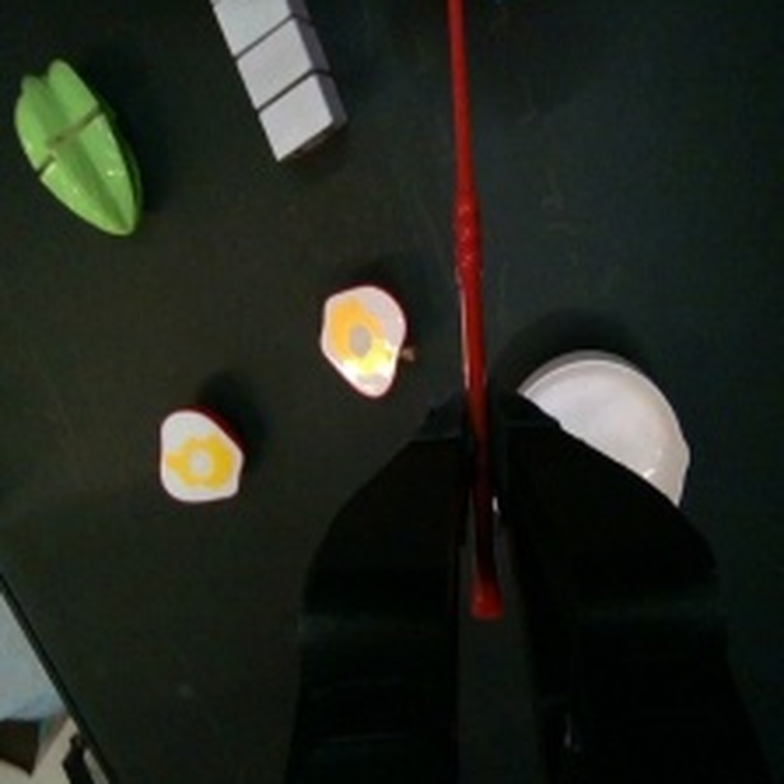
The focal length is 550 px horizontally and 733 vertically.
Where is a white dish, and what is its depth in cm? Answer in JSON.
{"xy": [603, 400], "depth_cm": 33.4}
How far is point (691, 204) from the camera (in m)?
0.326
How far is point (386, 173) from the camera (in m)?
0.333
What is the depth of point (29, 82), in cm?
30.1
